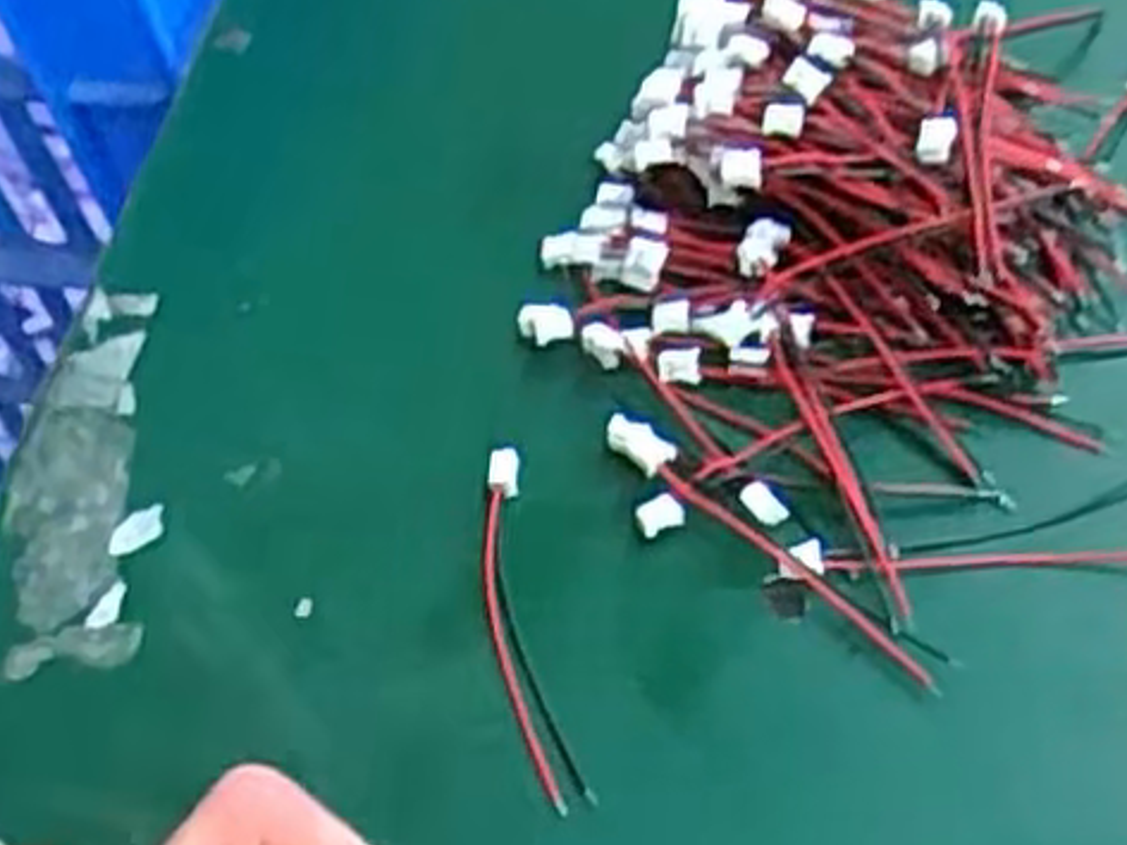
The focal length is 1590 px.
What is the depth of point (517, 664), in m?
0.26
